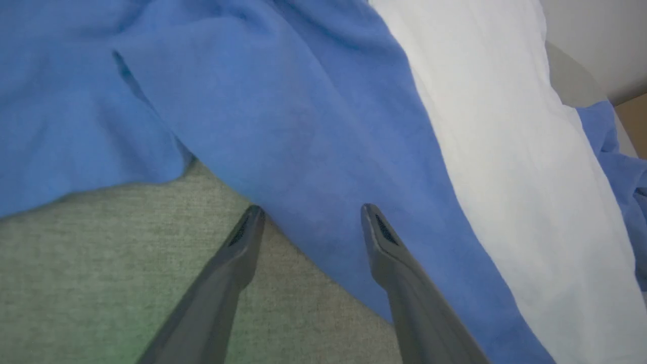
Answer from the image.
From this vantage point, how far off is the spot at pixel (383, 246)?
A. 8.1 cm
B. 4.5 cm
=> A. 8.1 cm
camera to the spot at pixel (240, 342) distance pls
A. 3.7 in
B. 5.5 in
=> A. 3.7 in
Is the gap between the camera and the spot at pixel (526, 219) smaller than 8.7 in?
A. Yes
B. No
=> A. Yes
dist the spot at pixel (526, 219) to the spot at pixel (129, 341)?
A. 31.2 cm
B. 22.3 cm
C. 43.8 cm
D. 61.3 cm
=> B. 22.3 cm
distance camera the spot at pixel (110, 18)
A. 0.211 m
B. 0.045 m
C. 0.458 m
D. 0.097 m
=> D. 0.097 m
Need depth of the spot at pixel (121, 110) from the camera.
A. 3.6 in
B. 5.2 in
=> A. 3.6 in
